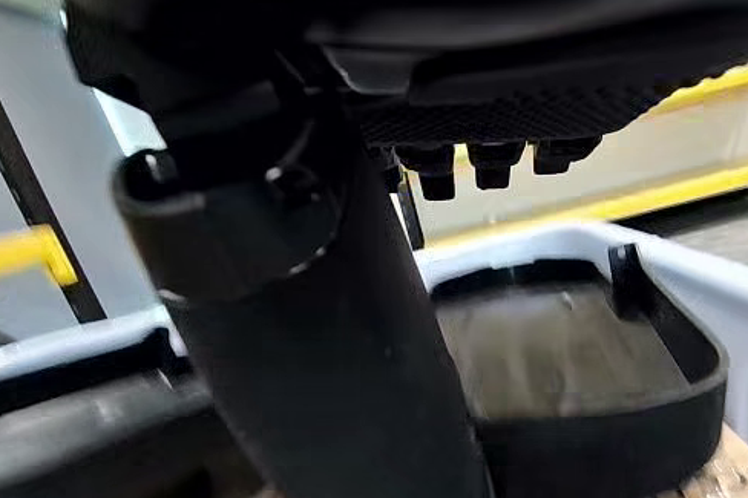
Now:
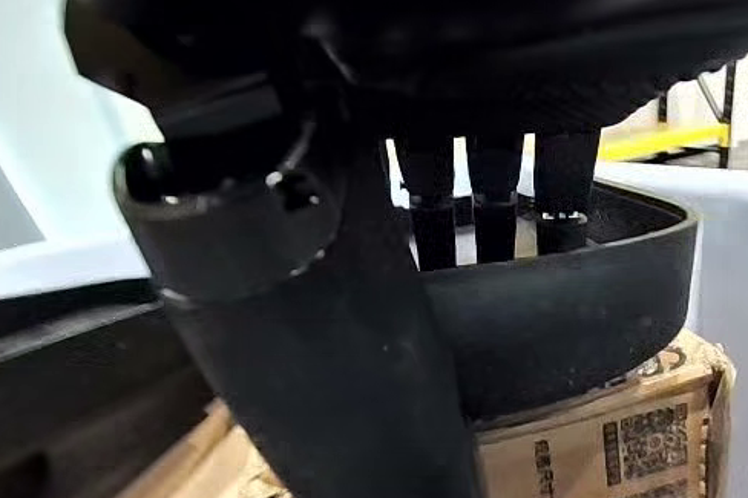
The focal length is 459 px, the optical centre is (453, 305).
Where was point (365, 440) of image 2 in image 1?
on the gripper
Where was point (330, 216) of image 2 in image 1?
on the gripper
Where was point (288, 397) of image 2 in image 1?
on the gripper
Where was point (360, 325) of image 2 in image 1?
on the gripper
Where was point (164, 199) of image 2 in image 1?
on the gripper
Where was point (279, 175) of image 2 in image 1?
on the gripper
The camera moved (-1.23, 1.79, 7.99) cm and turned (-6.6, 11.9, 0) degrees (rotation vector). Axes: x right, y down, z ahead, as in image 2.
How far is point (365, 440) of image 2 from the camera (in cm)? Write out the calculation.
Same point in image 1: it moves with the camera, so can't triangulate
Depth ≈ 6.8 cm
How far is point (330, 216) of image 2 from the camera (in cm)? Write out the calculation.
Same point in image 1: it moves with the camera, so can't triangulate
Depth ≈ 5.5 cm
